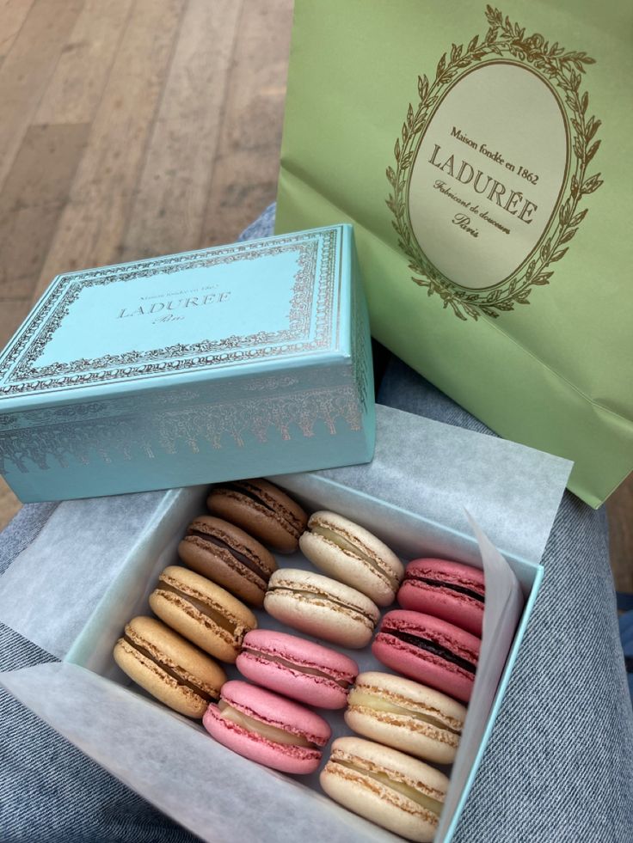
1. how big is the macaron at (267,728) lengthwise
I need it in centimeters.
~4.4 cm.
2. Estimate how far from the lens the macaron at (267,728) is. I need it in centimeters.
~40.1 cm.
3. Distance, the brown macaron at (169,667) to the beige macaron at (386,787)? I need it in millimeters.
~93 mm.
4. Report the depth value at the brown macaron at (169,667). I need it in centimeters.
~41.5 cm.
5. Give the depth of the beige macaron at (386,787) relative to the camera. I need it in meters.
~0.382 m.
